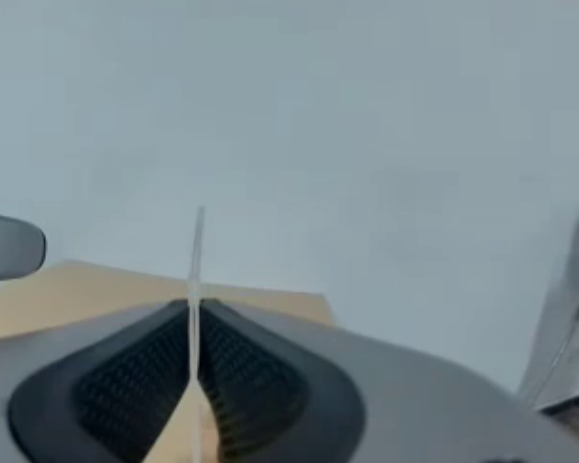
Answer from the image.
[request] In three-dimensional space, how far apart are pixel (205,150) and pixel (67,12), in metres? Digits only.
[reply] 0.886
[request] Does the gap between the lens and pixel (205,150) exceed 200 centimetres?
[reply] No.
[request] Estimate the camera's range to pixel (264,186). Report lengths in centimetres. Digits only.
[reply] 95.5
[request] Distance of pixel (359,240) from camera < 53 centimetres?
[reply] No.
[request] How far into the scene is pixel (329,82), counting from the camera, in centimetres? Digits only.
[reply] 90.8
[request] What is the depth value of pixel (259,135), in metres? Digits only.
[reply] 0.918
